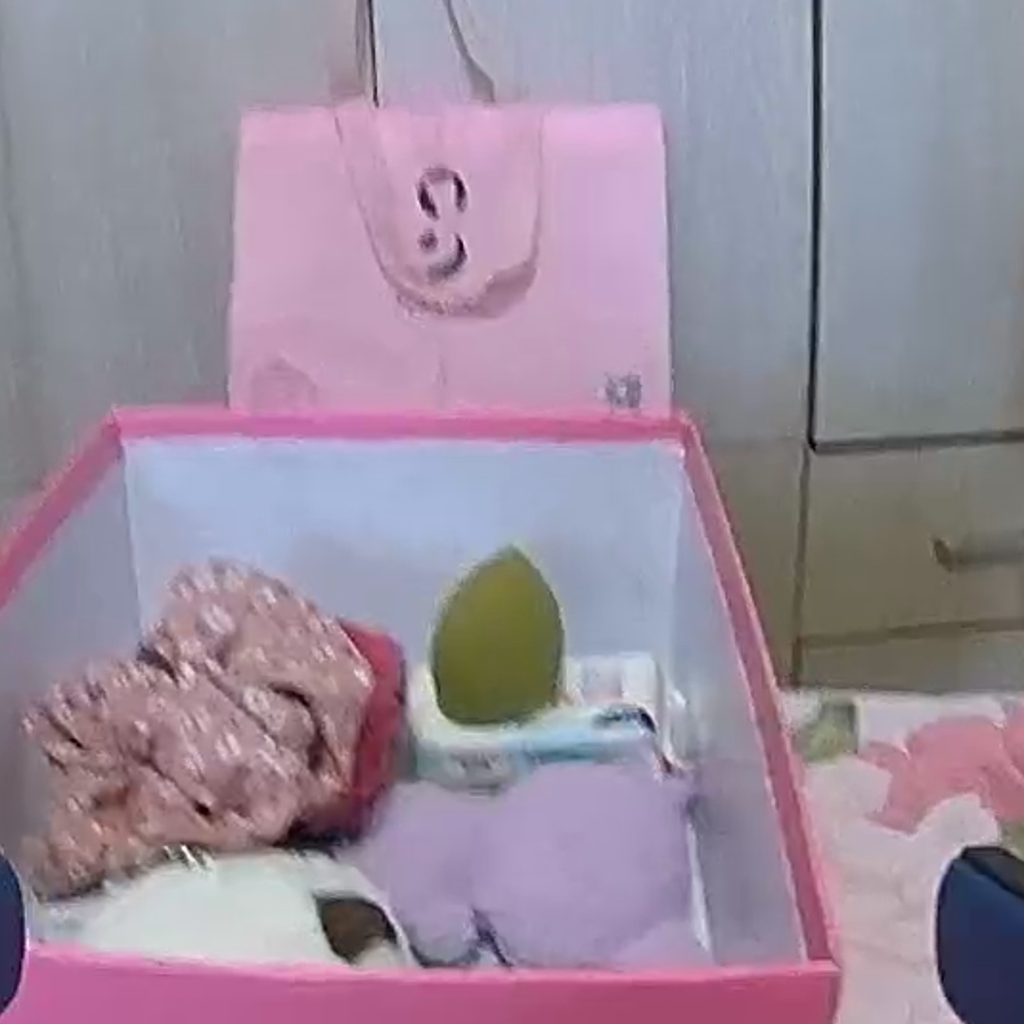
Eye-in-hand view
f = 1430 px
[INFO] the green egg-shaped sponge - width (centimetres): 4
[INFO] closer to viewer the green egg-shaped sponge vs the pink tote bag: green egg-shaped sponge
